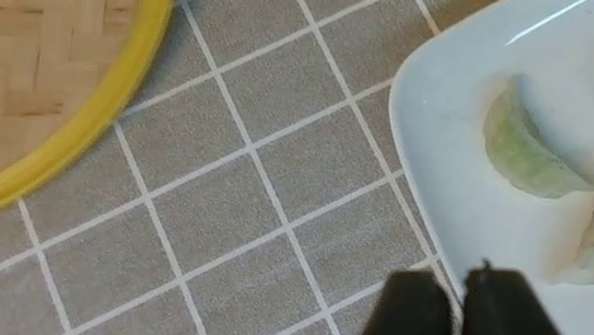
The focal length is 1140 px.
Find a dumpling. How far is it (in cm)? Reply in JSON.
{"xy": [522, 157], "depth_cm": 45.3}
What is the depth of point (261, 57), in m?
0.500
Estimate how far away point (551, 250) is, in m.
0.456
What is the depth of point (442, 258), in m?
0.442
